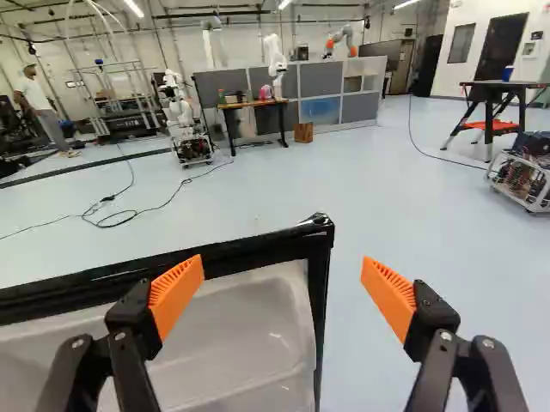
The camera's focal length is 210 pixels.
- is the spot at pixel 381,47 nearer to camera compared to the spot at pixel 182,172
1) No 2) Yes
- 1
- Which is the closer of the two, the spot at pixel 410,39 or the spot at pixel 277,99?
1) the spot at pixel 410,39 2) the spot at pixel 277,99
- 2
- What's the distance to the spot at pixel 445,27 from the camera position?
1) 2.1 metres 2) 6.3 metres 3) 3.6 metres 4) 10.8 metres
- 2
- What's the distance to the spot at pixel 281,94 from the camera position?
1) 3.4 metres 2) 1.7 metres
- 1
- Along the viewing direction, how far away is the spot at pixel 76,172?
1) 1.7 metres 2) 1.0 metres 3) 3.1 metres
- 3
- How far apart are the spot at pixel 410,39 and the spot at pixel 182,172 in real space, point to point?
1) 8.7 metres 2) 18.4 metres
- 1
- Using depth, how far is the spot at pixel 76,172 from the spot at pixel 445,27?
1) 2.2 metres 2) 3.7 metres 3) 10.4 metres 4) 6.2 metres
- 3
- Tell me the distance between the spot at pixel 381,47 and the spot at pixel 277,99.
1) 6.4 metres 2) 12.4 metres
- 1
